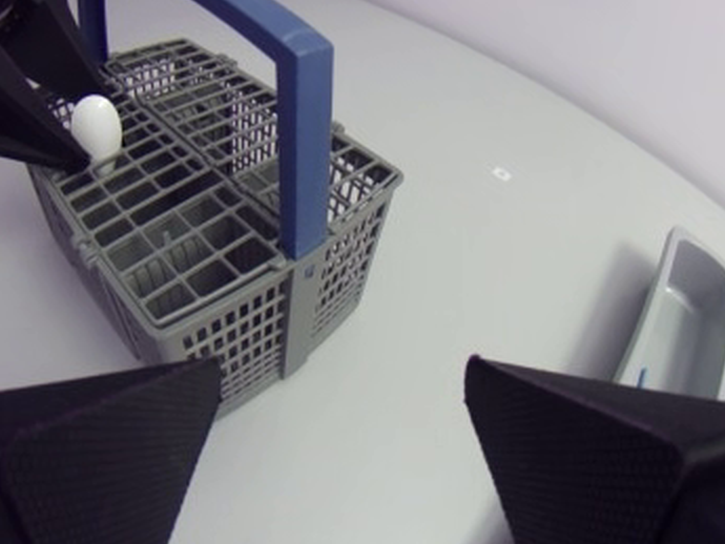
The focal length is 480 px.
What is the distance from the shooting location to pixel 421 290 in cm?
35.2

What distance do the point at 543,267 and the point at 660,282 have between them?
0.344 feet

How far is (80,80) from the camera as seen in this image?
0.21 metres

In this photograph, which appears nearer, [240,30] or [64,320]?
[240,30]

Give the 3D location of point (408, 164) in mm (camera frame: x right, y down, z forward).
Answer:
(44, -102, 446)

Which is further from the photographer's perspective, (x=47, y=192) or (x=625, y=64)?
(x=625, y=64)

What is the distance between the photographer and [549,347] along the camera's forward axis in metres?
0.34

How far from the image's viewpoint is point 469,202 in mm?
427

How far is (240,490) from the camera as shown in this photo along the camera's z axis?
24.0 centimetres

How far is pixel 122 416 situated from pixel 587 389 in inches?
2.89

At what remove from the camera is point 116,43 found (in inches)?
21.12

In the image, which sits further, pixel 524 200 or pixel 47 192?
pixel 524 200

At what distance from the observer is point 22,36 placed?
18.6cm

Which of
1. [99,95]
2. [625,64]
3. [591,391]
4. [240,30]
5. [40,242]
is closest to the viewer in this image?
[591,391]

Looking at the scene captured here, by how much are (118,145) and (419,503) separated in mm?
255

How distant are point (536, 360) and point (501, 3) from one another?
0.55m

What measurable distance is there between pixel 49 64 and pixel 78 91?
2.5 centimetres

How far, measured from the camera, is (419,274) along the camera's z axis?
0.36m

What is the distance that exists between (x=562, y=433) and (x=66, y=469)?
7.2cm

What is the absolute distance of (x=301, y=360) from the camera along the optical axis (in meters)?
0.28

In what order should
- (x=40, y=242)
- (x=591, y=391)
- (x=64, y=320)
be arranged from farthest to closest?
(x=40, y=242) → (x=64, y=320) → (x=591, y=391)

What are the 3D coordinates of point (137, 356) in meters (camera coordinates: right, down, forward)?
(-0.135, 0.052, 0.263)

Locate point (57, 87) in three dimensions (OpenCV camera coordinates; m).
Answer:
(-0.170, -0.101, 0.212)
